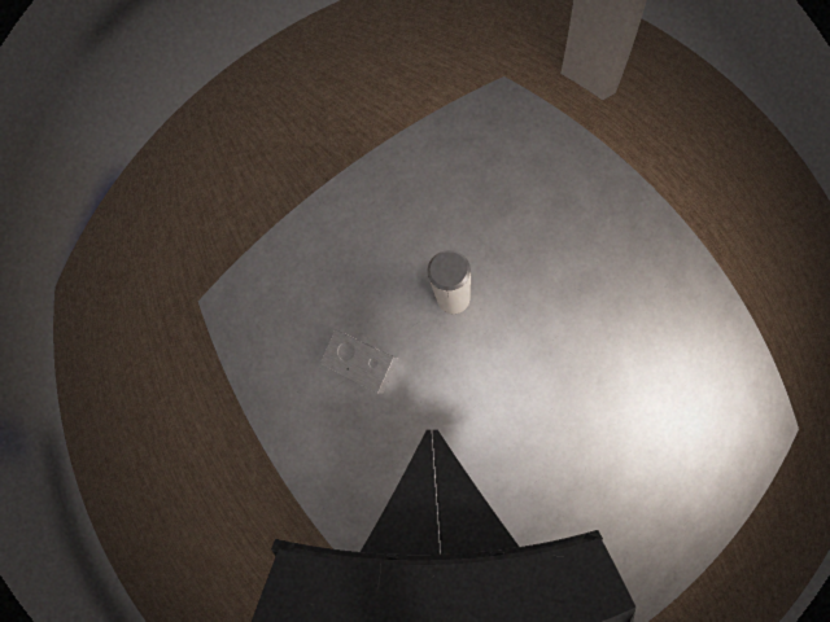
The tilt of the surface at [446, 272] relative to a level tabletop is 0 deg.
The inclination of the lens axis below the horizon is 73 deg.
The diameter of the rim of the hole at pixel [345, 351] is 3 centimeters.
